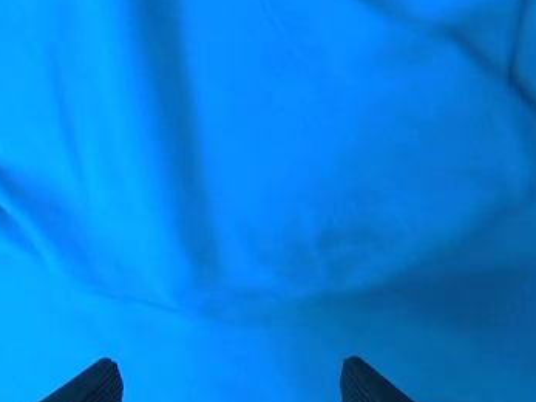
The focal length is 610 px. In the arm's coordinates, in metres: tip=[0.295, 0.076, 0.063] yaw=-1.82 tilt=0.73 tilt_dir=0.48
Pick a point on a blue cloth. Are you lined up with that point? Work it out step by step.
Blue cloth: at (227, 156)
Spot straight below the gripper: (310, 310)
Gap right in the picture ≈ -0.027 m
Gap up in the picture ≈ 0.046 m
Picture right, in the arm's axes = (cos(yaw), sin(yaw)) = (cos(-1.82), sin(-1.82)) = (-0.247, -0.969)
Picture up, in the arm's axes = (-sin(yaw), cos(yaw)) = (0.969, -0.247)
Move = gap right × picture right + gap up × picture up = -0.027 × (-0.247, -0.969) + 0.046 × (0.969, -0.247) = (0.051, 0.015) m
Target = tip + move = (0.295, 0.076) + (0.051, 0.015) = (0.346, 0.091) m
Length of the move = √(0.051² + 0.015²) = 0.053 m
Lined up (within 0.02 m)? 0.053 ≥ 0.02, so no
